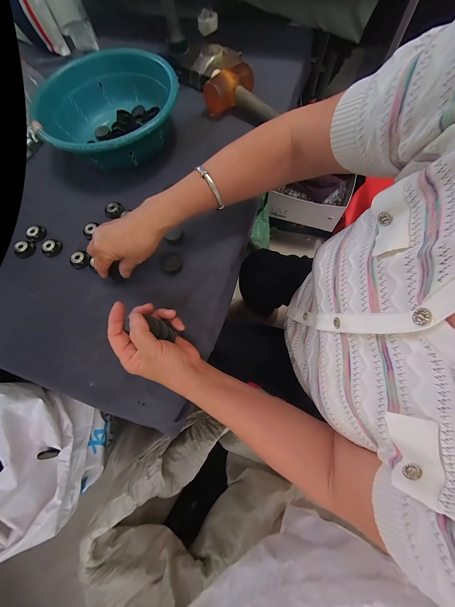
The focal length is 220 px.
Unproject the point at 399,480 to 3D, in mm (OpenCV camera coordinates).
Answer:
(128, 132, 163)

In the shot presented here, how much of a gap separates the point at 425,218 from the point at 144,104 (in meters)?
0.59

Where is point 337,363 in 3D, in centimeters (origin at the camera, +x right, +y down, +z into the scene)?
(12.1, 6.6, 24.1)

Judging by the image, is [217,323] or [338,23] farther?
[338,23]

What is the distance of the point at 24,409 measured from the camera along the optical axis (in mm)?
392

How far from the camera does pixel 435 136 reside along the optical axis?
0.541 feet

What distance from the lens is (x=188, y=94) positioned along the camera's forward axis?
1.708 feet

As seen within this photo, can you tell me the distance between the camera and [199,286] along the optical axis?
353 mm

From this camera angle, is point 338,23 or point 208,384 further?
point 338,23

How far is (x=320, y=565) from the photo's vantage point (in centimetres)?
27.9

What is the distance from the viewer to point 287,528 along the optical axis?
1.104 ft

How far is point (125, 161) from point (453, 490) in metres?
0.59

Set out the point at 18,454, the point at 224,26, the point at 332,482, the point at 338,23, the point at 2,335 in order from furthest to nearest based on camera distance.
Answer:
the point at 224,26 → the point at 338,23 → the point at 18,454 → the point at 2,335 → the point at 332,482

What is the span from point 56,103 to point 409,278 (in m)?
0.67

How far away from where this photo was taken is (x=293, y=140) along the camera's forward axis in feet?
0.85

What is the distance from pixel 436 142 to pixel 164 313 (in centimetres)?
29.7

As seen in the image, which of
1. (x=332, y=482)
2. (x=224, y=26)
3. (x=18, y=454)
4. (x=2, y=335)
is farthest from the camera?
(x=224, y=26)

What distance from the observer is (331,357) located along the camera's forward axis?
0.25 meters

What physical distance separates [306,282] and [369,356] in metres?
0.20

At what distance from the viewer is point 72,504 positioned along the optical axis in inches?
16.78

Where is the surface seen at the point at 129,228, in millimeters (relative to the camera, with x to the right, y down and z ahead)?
(-126, -97, 281)

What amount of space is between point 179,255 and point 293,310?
0.713 feet
